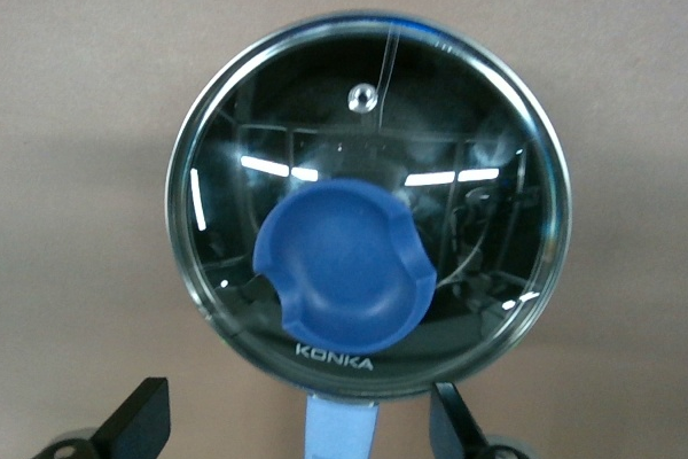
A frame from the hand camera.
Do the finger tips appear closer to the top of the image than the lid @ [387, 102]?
No
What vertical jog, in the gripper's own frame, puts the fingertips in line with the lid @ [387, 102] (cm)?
Up 11.2 centimeters
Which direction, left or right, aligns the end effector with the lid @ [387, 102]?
Right
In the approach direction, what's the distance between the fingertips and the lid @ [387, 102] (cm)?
1.0 centimeters
